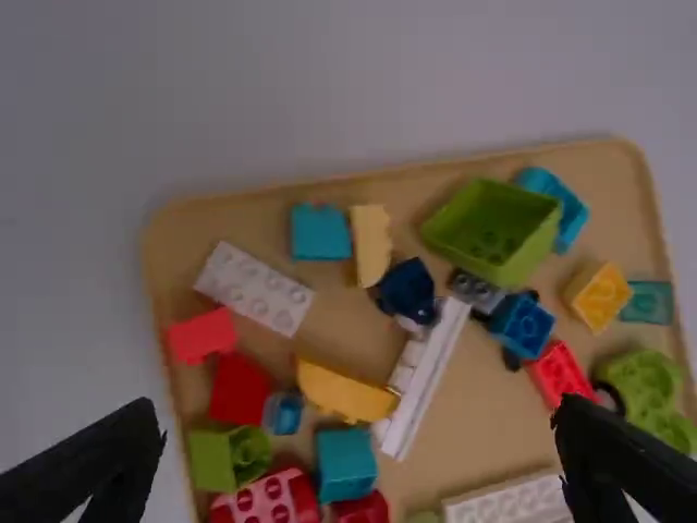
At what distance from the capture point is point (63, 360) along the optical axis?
232 millimetres

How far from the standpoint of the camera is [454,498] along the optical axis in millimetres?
280

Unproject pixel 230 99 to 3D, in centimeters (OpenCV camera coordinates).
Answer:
(-8.1, -10.5, 26.9)

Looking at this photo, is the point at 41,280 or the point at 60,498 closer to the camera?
the point at 60,498

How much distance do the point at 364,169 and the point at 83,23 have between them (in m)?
0.19

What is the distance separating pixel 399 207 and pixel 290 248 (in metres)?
0.08

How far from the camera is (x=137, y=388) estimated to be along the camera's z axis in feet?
0.79

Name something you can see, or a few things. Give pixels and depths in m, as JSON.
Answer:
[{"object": "curved yellow block", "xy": [346, 393], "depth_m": 0.239}, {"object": "dark blue block", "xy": [408, 292], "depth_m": 0.255}, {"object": "small yellow block", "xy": [598, 295], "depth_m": 0.307}, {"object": "pale yellow block", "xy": [370, 243], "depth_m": 0.253}]

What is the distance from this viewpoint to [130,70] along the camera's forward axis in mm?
254

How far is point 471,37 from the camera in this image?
32.2cm

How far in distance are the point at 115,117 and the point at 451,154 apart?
219 mm

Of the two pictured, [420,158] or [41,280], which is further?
[420,158]

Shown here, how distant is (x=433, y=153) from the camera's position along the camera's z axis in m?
0.30

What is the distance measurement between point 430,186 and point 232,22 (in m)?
0.17

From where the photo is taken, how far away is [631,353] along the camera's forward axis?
33.2 cm

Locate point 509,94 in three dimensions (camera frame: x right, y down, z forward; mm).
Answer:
(117, -133, 327)

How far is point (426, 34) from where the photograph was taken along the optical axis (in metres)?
0.31

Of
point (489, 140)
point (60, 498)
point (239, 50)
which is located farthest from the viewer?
point (489, 140)
